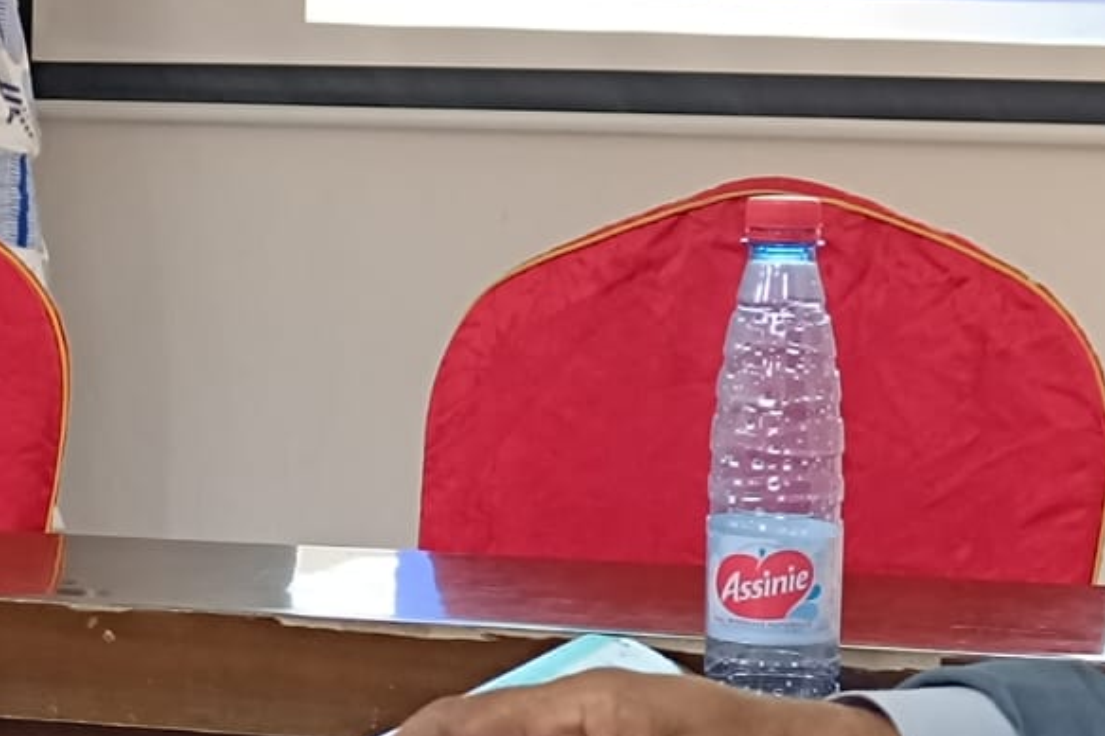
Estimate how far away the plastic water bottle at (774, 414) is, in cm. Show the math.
Endpoints: (774, 194), (774, 696)
True size ≈ 28.4 cm
Size in the image = 696 - 194 = 502 px
Focal length ≈ 2900 px
Depth = focal length × true size / size in the image = 2900 × 28.4 / 502 = 164.1 cm
